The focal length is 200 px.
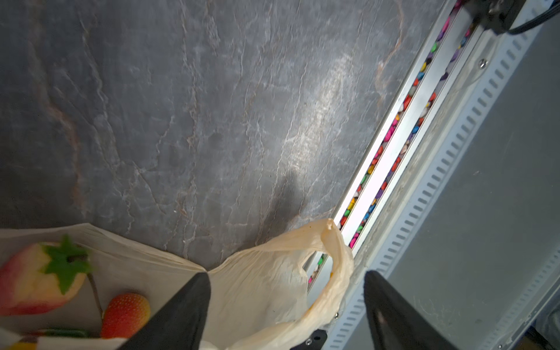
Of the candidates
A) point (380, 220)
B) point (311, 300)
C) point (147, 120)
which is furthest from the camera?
point (311, 300)

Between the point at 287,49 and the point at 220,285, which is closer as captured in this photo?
the point at 287,49

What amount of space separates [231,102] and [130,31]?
87mm

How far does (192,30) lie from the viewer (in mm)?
160

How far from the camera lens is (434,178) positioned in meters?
0.260

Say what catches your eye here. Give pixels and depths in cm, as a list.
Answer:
- green leaf cap [65, 264]: 17.1 cm
- red strawberry [125, 313]: 19.3 cm

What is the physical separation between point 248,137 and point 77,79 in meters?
0.139

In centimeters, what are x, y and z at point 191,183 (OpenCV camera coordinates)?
(-9.0, 1.1, 19.5)

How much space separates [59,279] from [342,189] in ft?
0.908

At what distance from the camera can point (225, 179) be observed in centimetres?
20.1

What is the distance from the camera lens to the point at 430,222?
0.281m

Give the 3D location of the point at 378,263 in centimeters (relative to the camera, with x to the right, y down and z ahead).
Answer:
(13.7, 12.2, 28.3)

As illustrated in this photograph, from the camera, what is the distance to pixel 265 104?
0.619 ft

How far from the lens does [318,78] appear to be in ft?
0.630

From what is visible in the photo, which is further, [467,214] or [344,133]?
[467,214]

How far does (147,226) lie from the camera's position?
0.651 ft

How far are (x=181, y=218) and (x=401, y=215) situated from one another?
0.273m

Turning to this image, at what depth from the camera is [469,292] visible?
35.0 centimetres
